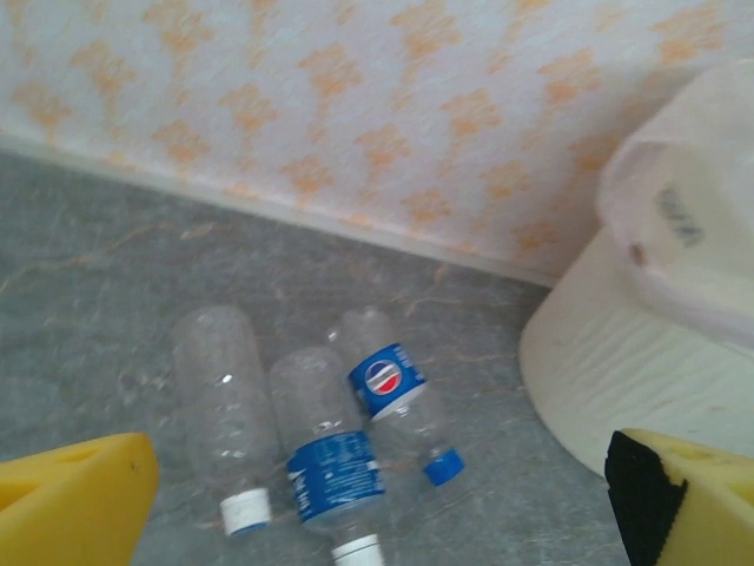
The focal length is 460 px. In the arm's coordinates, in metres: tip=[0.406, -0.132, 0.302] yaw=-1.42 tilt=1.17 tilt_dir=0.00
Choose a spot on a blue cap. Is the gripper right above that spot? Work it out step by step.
Blue cap: pixel (444, 468)
Spot straight below the gripper: below the image
Gap right in the image ≈ 0.135 m
Gap up in the image ≈ 0.088 m
Image right, in the arm's axes = (cos(yaw), sin(yaw)) = (cos(-1.42), sin(-1.42)) = (0.150, -0.989)
Image up, in the arm's axes = (-sin(yaw), cos(yaw)) = (0.989, 0.150)
Move = gap right × image right + gap up × image up = 0.135 × (0.150, -0.989) + 0.088 × (0.989, 0.150) = (0.107, -0.120) m
Target = tip + move = (0.406, -0.132) + (0.107, -0.120) = (0.513, -0.252) m
Distance to move = √(0.107² + (-0.120)²) = 0.161 m
Lined up (within 0.02 m)? 0.161 ≥ 0.02, so no
